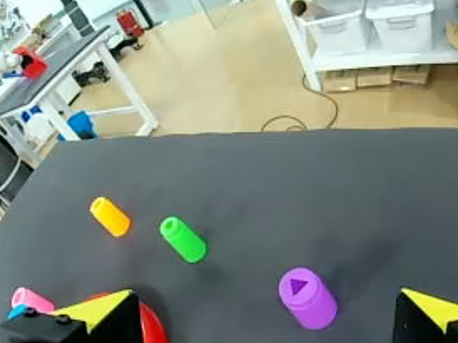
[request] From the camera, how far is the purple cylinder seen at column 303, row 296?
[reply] approximately 0.243 meters
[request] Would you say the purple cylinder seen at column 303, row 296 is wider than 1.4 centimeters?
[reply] yes
